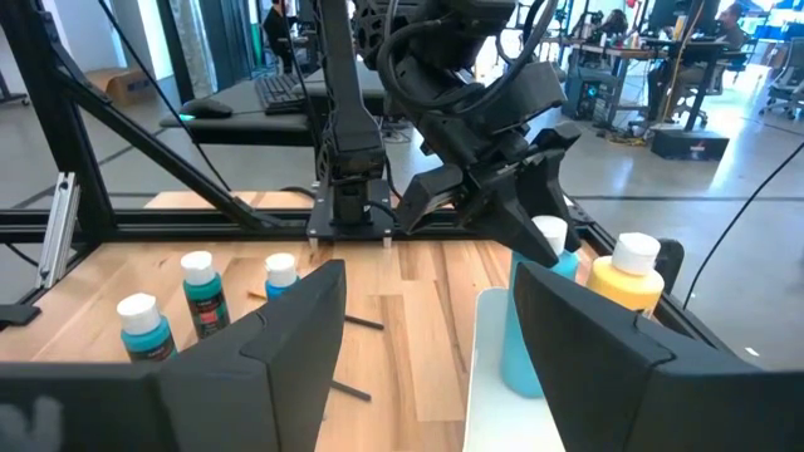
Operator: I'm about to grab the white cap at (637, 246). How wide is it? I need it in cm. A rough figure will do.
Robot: roughly 3 centimetres
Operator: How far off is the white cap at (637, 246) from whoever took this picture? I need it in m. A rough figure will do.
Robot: roughly 0.29 metres
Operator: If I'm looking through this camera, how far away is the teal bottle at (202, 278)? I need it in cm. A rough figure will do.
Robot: roughly 37 centimetres
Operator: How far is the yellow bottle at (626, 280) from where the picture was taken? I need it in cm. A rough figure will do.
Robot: roughly 29 centimetres
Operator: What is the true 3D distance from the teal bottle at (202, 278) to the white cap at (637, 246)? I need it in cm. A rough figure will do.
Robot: roughly 36 centimetres
